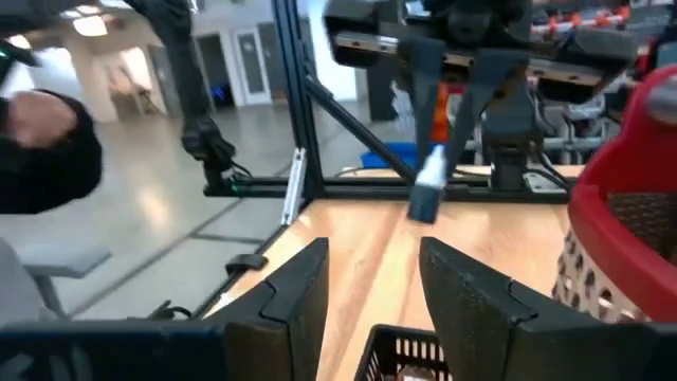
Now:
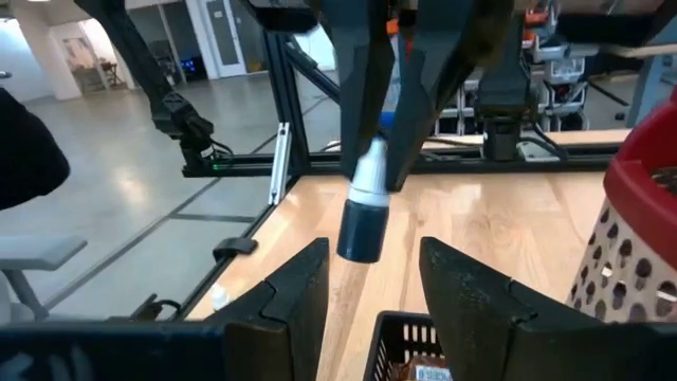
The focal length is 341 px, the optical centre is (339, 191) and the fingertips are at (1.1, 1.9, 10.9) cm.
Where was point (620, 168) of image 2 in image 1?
[578, 192]
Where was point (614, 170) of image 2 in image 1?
[574, 194]
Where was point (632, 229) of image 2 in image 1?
[588, 254]
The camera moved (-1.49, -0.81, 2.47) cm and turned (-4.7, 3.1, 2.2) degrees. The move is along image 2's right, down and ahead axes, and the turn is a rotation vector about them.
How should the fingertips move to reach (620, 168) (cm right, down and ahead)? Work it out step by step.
In image 1: (578, 192)
Lens distortion: small
With the camera's turn undone = (578, 192) rotated by (4.7, -3.1, -2.2) degrees = (552, 156)
Parallax in x = 552 - 620 = -68 px
Pixels from centre = 552 - 339 = 213 px
Depth = (focal length * move right - pixels from centre * move ahead) / parallax = (341 * (-1.49) - 213 * 2.47) / (-68) = (-508.09 - 526.11) / (-68) = -1034.2 / (-68) = 15.2 cm
Right of the camera ~ 12.7 cm
Down from the camera ~ -1.0 cm
Offset = (right, down, depth) - fingertips = (12.7, -1.0, 15.2) - (1.1, 1.9, 10.9) = (11.6, -2.9, 4.3) cm
Between the fingers? no
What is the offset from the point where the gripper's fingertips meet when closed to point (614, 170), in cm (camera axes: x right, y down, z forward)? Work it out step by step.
In image 1: (574, 194)
Lens distortion: small
With the camera's turn undone = (574, 194) rotated by (4.7, -3.1, -2.2) degrees = (548, 158)
Parallax in x = 548 - 614 = -66 px
Pixels from centre = 548 - 339 = 209 px
Depth = (focal length * move right - pixels from centre * move ahead) / parallax = (341 * (-1.49) - 209 * 2.47) / (-66) = (-508.09 - 516.23) / (-66) = -1024.32 / (-66) = 15.5 cm
Right of the camera = (x - centre x) * depth / focal length = (614 - 339) * 15.5 / 341 = 12.5 cm
Down from the camera = (y - centre y) * depth / focal length = (170 - 191) * 15.5 / 341 = -1.0 cm
Offset = (right, down, depth) - fingertips = (12.5, -1.0, 15.5) - (1.1, 1.9, 10.9) = (11.4, -2.9, 4.6) cm
Between the fingers? no
